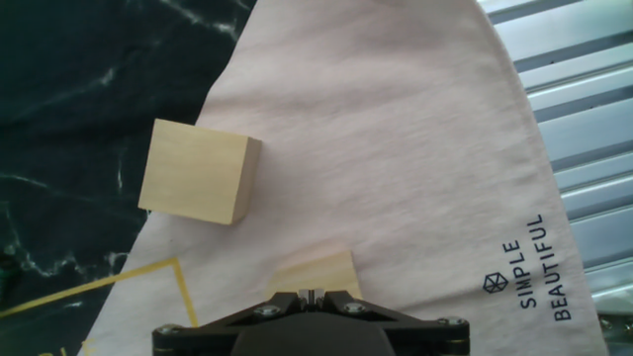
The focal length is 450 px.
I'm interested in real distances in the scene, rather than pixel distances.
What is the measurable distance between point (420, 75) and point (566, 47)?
0.364ft

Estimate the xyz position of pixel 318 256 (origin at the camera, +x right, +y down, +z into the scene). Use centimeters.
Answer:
(-0.1, 6.3, 34.1)

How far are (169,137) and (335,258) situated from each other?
0.479ft

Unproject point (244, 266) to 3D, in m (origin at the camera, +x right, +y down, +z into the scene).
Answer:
(-0.058, 0.071, 0.343)

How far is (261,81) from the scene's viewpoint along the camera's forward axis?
13.35 inches

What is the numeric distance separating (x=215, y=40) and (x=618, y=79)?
12.00 inches

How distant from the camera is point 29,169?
13.63 inches

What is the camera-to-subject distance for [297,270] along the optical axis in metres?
0.335

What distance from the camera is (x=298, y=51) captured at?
0.338 m

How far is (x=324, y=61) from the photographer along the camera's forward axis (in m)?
0.338

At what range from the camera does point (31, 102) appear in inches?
13.57

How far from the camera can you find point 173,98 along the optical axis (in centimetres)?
34.1

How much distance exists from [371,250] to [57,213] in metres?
0.243

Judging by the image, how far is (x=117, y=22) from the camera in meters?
0.342

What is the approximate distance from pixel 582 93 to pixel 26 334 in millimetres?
465

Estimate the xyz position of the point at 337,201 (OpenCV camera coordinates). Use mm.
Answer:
(14, 21, 340)

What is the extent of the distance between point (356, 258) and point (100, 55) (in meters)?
0.249

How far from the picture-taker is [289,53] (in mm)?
338
